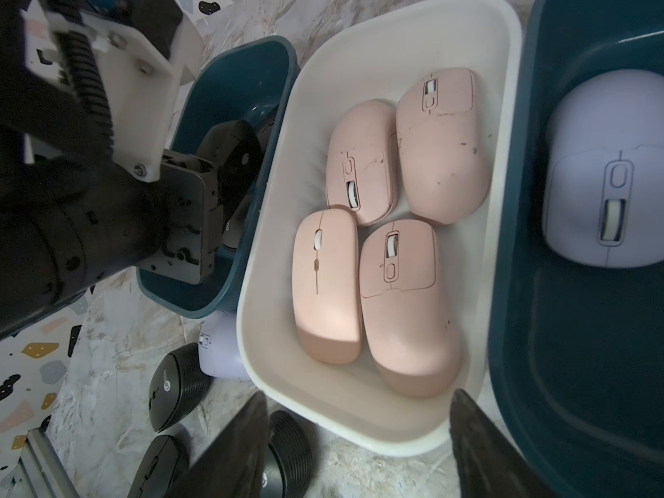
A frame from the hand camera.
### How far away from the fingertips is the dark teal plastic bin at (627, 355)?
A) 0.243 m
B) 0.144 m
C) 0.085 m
B

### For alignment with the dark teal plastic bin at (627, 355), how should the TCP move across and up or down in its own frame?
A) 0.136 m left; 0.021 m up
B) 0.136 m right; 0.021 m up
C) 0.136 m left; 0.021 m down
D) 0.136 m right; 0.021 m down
D

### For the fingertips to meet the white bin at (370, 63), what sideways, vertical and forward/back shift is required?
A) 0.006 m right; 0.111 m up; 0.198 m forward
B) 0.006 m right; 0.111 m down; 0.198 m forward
A

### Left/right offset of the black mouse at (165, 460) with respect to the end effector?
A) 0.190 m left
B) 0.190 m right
A

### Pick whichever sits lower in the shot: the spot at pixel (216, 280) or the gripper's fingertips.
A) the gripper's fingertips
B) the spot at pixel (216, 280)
A

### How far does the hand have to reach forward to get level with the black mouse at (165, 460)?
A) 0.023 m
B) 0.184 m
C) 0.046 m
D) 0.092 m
D

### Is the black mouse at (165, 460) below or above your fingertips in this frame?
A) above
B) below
B

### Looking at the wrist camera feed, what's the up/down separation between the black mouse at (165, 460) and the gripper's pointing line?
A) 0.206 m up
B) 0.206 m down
B

